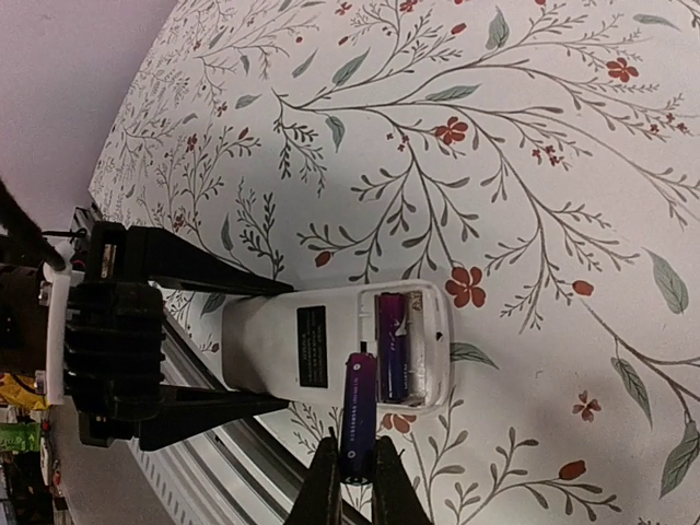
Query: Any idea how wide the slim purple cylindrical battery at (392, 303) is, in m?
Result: 0.012 m
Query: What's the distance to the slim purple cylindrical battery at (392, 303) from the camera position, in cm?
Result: 15.1 cm
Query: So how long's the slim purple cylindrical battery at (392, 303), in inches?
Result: 1.8 in
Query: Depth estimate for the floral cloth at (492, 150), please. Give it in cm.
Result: 15.2 cm
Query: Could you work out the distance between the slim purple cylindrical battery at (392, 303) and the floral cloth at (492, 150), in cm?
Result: 8.0 cm
